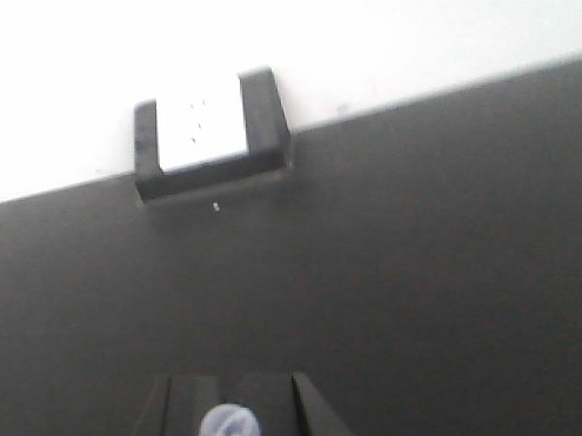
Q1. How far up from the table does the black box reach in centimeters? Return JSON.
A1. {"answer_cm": 7}

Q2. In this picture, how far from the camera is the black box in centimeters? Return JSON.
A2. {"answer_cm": 52}

